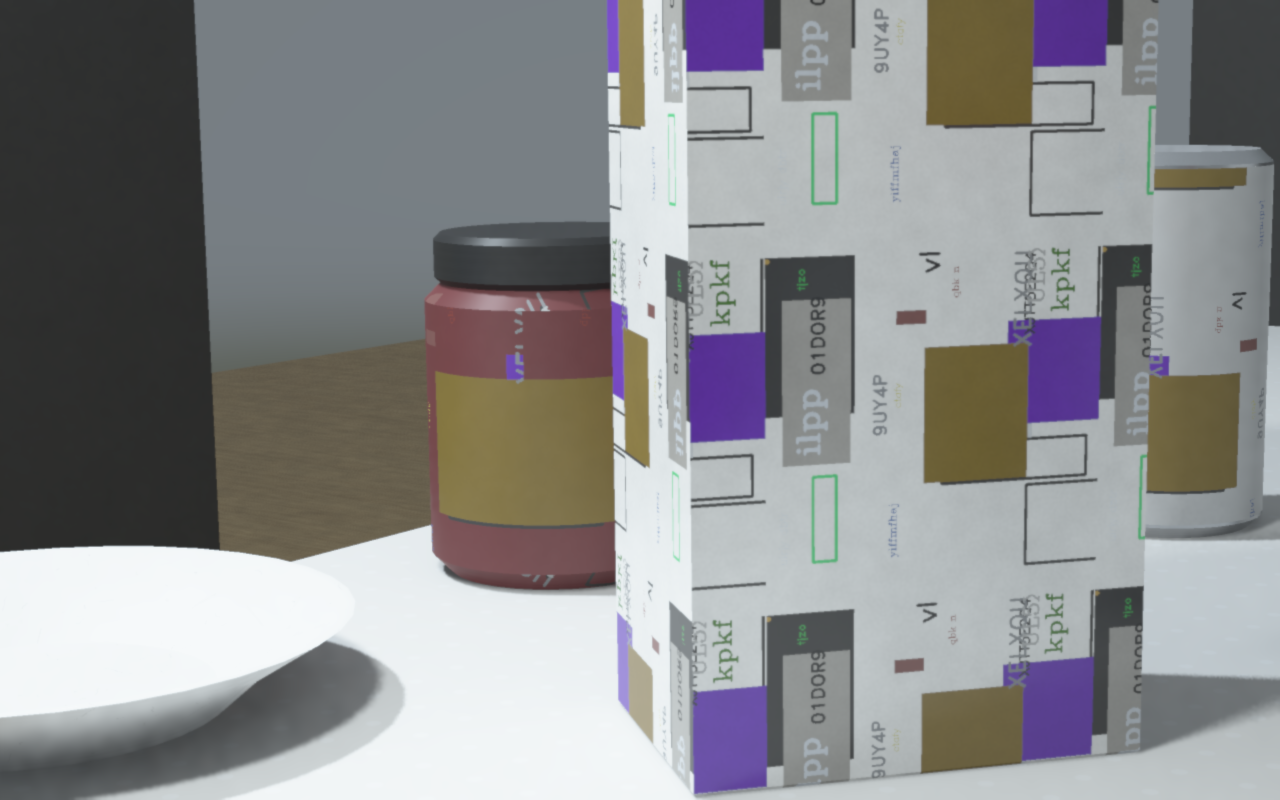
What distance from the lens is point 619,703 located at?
492mm

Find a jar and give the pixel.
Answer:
(522, 404)

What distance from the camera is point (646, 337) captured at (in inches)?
17.55

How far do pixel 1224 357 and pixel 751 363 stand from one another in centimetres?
27.9

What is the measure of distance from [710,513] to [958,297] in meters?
0.068

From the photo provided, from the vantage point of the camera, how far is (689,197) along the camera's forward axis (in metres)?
0.407

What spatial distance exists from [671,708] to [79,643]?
0.589 feet

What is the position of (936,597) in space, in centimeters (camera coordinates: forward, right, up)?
(43.3, 6.2, -4.2)

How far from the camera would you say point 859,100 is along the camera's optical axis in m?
0.413

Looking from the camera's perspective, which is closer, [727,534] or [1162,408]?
[727,534]

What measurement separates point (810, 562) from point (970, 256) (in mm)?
71

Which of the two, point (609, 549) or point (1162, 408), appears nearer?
point (609, 549)

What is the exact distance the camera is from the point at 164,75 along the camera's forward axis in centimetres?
171.8

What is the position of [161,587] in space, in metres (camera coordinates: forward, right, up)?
(0.551, -0.128, -0.050)

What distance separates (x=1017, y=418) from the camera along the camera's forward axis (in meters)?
0.432

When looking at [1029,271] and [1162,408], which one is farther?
[1162,408]

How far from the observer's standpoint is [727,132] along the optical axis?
0.407 meters

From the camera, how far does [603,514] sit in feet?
1.949
